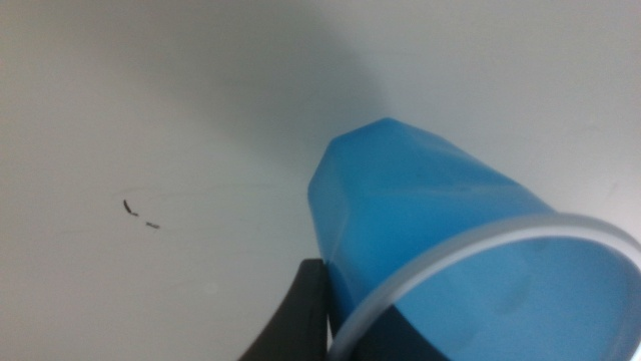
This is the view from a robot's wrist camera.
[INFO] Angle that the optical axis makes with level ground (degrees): 62°
